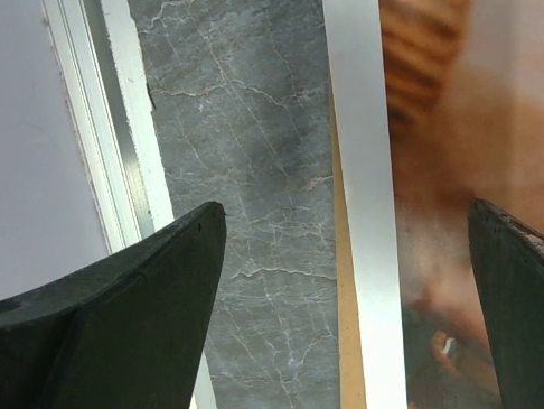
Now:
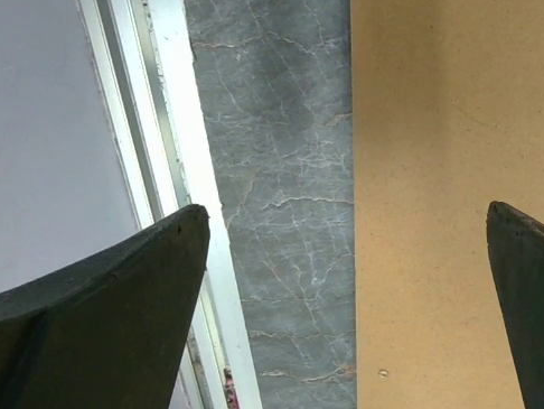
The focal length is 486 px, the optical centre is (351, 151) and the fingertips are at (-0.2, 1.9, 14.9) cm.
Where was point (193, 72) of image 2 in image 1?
[152, 122]
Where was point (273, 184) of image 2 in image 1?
[243, 251]
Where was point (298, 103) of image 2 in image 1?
[268, 162]
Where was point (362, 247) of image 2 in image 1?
[346, 328]
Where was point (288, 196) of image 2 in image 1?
[260, 266]
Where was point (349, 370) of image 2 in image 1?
out of view
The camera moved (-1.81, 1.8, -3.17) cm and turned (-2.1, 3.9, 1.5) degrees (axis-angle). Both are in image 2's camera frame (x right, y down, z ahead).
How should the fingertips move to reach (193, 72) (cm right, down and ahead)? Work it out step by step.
Same point in image 1: (152, 122)
Lens distortion: small
Corrected for the turn = (152, 122) rotated by (2.1, -3.9, -1.5) degrees = (111, 109)
Disparity in x = 111 - 193 = -82 px
Pixels from centre = 111 - 351 = -240 px
Depth = (focal length * move right - pixels from centre * move ahead) / disparity = (486 * (-1.81) - (-240) * (-3.17)) / (-82) = (-879.66 - 760.8) / (-82) = -1640.46 / (-82) = 20.0 cm
Right of the camera = (x - centre x) * depth / focal length = (193 - 351) * 20.0 / 486 = -6.5 cm
Down from the camera = (y - centre y) * depth / focal length = (72 - 151) * 20.0 / 486 = -3.3 cm
From the fingertips = (right, down, depth) - fingertips = (-6.5, -3.3, 20.0) - (-0.2, 1.9, 14.9) = (-6.3, -5.2, 5.1) cm
Between the fingers? no
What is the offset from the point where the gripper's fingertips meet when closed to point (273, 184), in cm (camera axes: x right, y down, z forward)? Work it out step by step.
Same point in image 1: (243, 251)
Lens distortion: small
Corrected for the turn = (243, 251) rotated by (2.1, -3.9, -1.5) degrees = (211, 237)
Disparity in x = 211 - 273 = -62 px
Pixels from centre = 211 - 351 = -140 px
Depth = (focal length * move right - pixels from centre * move ahead) / disparity = (486 * (-1.81) - (-140) * (-3.17)) / (-62) = (-879.66 - 443.8) / (-62) = -1323.46 / (-62) = 21.3 cm
Right of the camera = (x - centre x) * depth / focal length = (273 - 351) * 21.3 / 486 = -3.4 cm
Down from the camera = (y - centre y) * depth / focal length = (184 - 151) * 21.3 / 486 = 1.4 cm
From the fingertips = (right, down, depth) - fingertips = (-3.4, 1.4, 21.3) - (-0.2, 1.9, 14.9) = (-3.2, -0.5, 6.4) cm
Between the fingers? no
